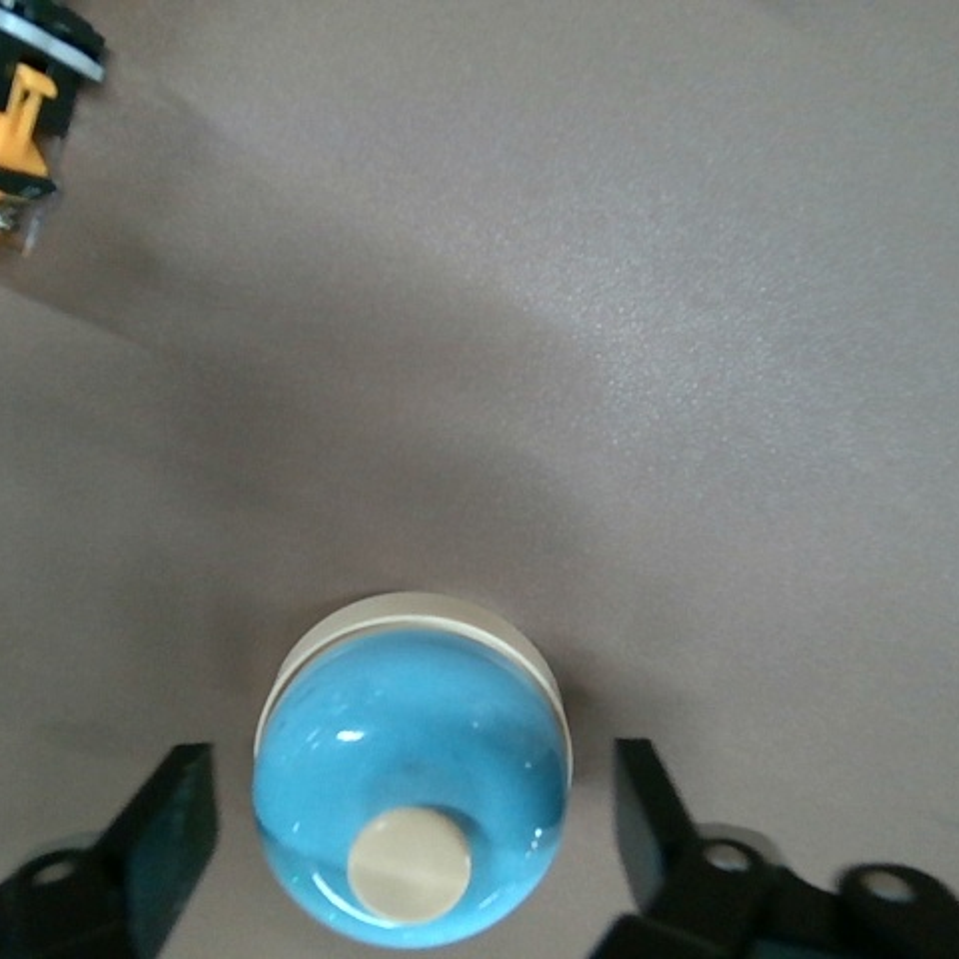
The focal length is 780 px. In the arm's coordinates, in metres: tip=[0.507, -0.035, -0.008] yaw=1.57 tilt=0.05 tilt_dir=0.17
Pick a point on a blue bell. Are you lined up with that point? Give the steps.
Blue bell: pixel (414, 784)
Where the gripper would land: (413, 764)
Offset right in the picture: about 0.003 m
Offset up in the picture: about 0.016 m (as if seen from straight overhead; perspective puts the point's pixel below the landing spot)
Picture right, in the arm's axes = (cos(yaw), sin(yaw)) = (cos(1.57), sin(1.57)) = (0.001, 1.000)
Picture up, in the arm's axes = (-sin(yaw), cos(yaw)) = (-1.000, 0.001)
Move = offset right * picture right + offset up * picture up = 0.003 * (0.001, 1.000) + 0.016 * (-1.000, 0.001) = (-0.016, 0.003) m
Goal = tip + move = (0.507, -0.035) + (-0.016, 0.003) = (0.491, -0.032) m
Distance to move = sqrt((-0.016)^2 + 0.003^2) = 0.016 m
Lined up (within 0.02 m)? 0.016 < 0.02, so yes
